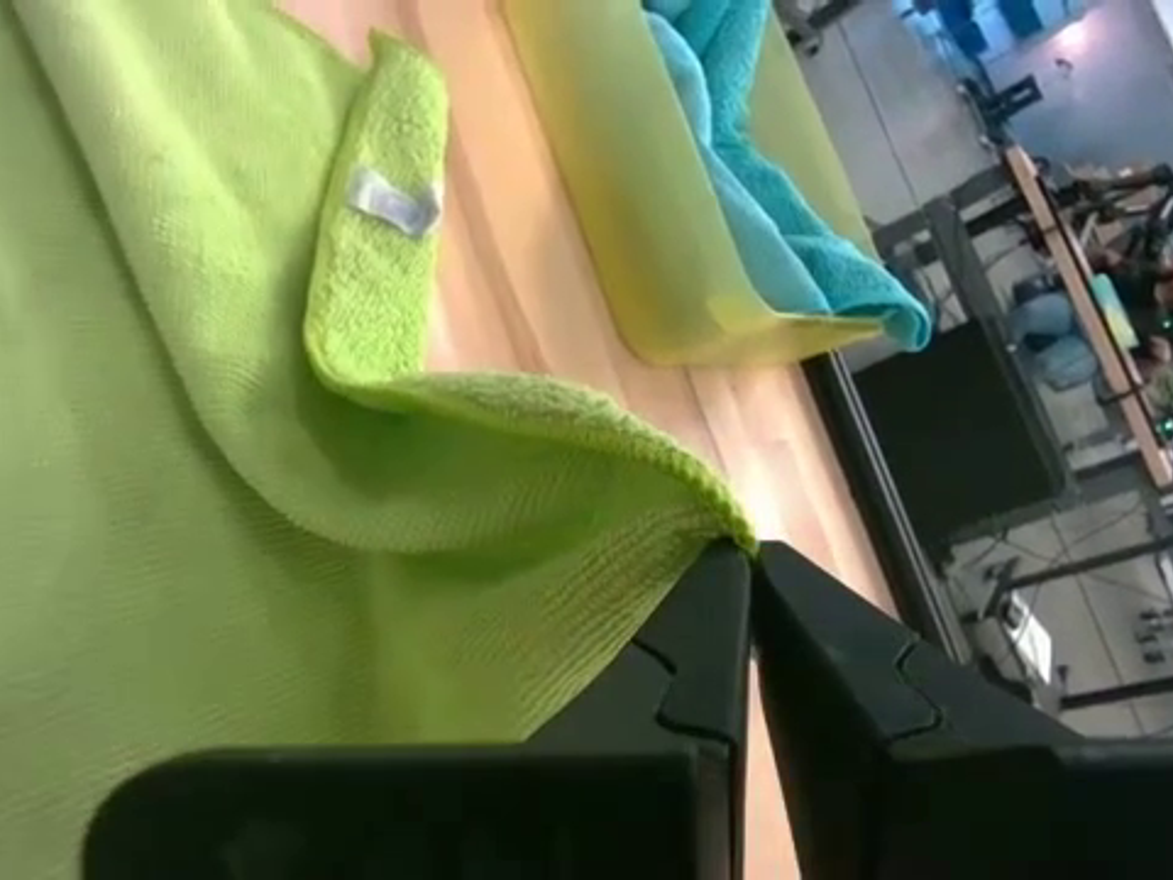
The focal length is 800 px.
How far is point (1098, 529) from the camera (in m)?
2.998
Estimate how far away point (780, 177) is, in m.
0.451
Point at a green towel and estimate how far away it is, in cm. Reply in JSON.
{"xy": [274, 541], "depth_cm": 19.0}
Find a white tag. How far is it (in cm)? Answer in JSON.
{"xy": [411, 211], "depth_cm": 25.3}
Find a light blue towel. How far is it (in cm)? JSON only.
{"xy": [722, 52], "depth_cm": 45.2}
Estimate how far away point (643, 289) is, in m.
0.338
